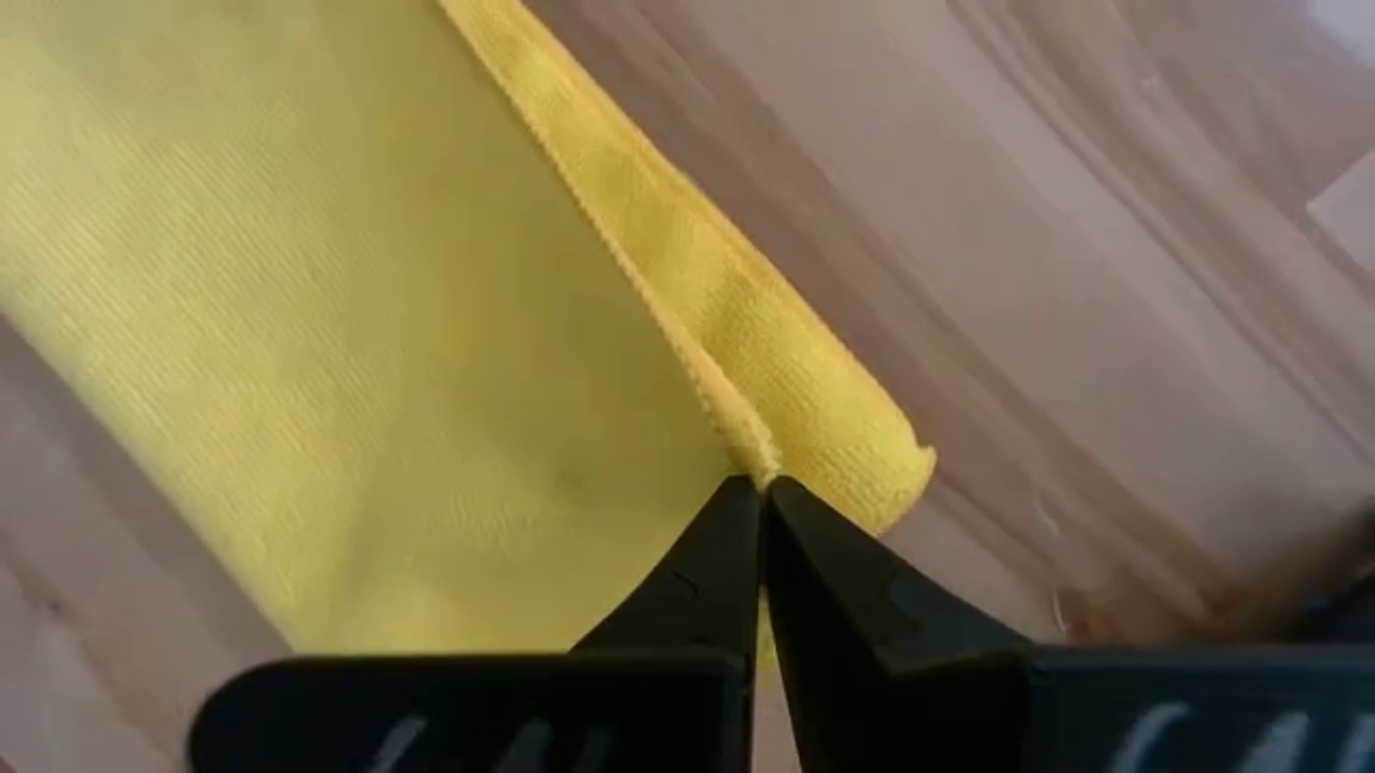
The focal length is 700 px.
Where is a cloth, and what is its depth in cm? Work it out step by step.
Location: (432, 342)
Edge pixels: (175, 501), (615, 111)
Size in pixels = sqrt((615 - 175)^2 + (501 - 111)^2) = 588 px
Actual size ≈ 15.1 cm
Distance from the camera = focal length * actual size / size in pixels = 700 * 15.1 / 588 = 18.0 cm
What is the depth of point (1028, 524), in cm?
17.8
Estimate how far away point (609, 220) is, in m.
0.169
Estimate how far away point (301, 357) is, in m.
0.177
